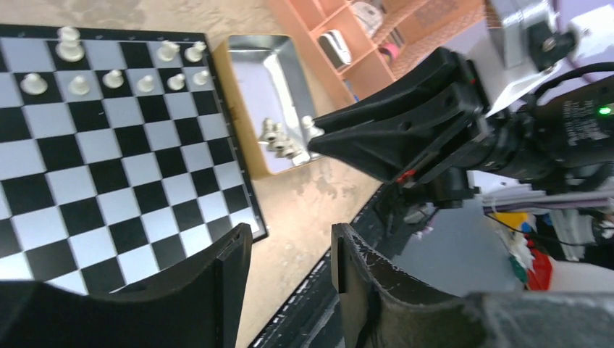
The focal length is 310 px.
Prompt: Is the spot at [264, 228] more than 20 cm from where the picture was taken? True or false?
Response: true

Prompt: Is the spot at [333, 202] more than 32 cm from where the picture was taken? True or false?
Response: true

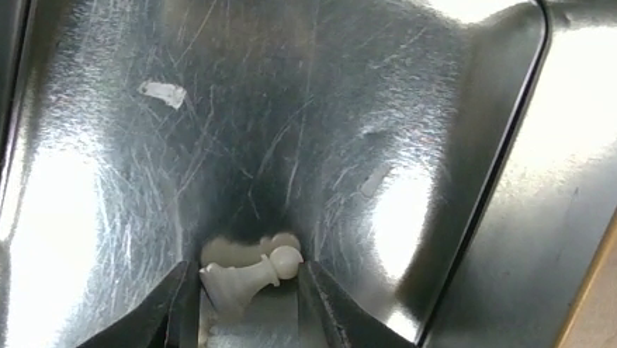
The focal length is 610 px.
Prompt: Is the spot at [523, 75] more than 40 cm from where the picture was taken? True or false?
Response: false

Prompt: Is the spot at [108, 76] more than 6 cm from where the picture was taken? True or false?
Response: true

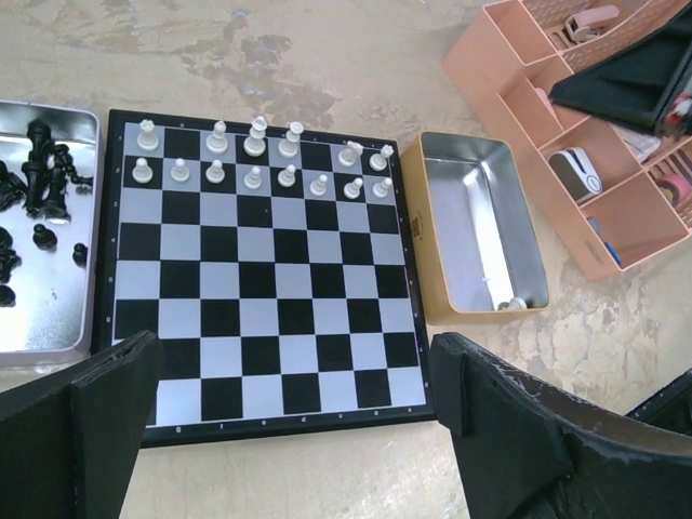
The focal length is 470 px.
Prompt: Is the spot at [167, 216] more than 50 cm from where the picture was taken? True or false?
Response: false

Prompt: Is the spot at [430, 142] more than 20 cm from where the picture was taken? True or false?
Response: true

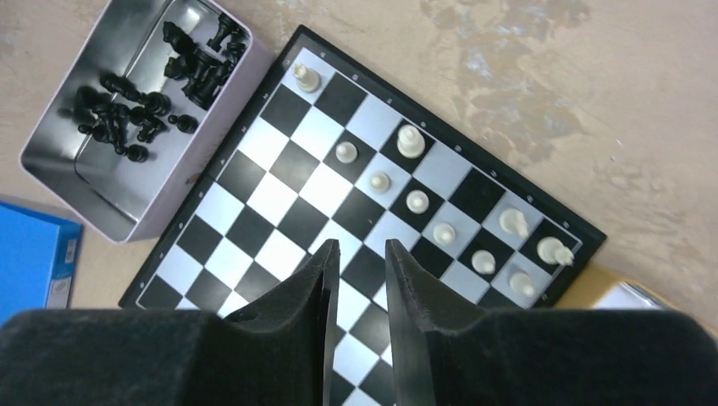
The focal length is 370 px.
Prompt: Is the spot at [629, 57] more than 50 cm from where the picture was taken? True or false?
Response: false

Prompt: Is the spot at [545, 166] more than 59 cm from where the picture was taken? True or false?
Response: false

